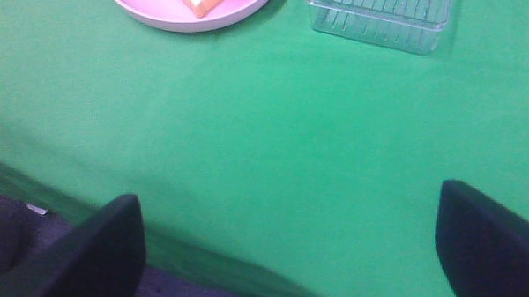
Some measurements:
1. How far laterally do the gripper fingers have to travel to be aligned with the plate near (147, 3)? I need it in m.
0.142 meters to the left
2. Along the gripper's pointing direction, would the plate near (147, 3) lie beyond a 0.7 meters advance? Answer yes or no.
No
